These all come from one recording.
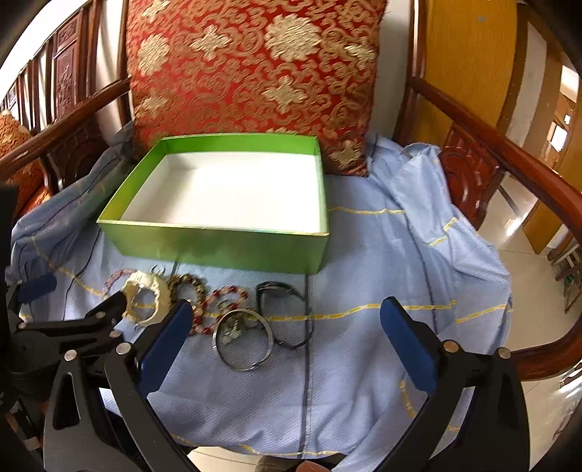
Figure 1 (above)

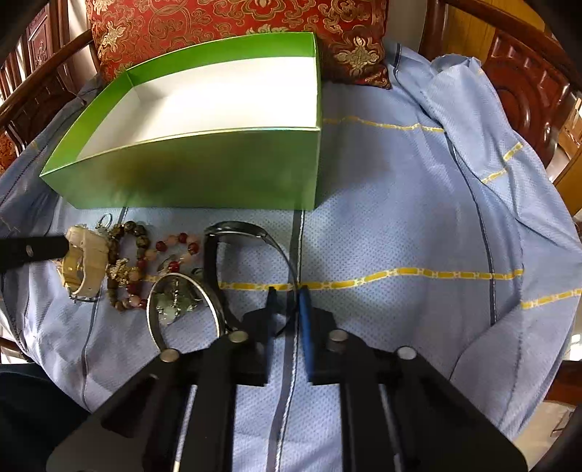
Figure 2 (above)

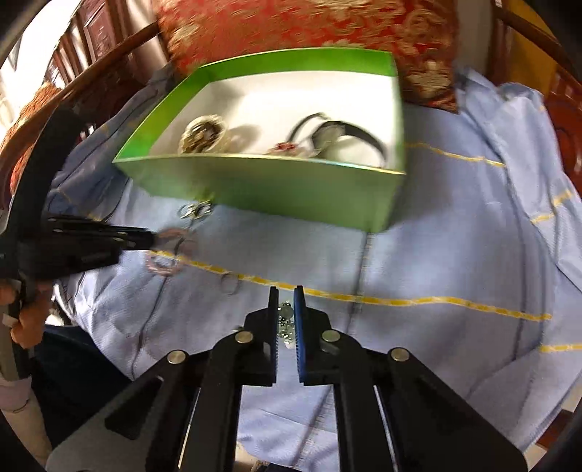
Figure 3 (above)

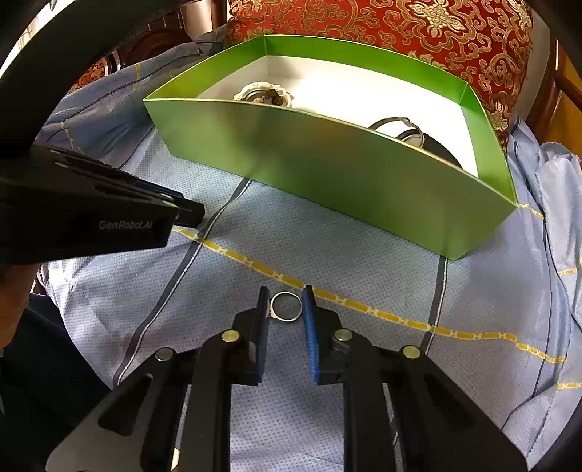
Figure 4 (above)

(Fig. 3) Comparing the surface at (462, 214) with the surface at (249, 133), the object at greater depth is the surface at (249, 133).
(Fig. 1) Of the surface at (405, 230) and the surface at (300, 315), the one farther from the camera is the surface at (405, 230).
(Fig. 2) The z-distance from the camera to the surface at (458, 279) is 0.121 meters.
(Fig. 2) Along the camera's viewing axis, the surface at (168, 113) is 0.229 meters out.
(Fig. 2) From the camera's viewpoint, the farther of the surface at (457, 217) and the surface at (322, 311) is the surface at (457, 217).
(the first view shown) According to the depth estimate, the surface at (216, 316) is 0.219 meters from the camera.
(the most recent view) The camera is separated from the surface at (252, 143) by 0.135 meters.
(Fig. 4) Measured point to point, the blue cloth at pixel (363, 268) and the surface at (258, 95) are 0.182 meters apart.
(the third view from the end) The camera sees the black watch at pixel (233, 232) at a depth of 0.133 meters.
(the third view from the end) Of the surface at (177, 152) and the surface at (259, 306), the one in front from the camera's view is the surface at (177, 152).
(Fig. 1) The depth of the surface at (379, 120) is 0.498 meters.
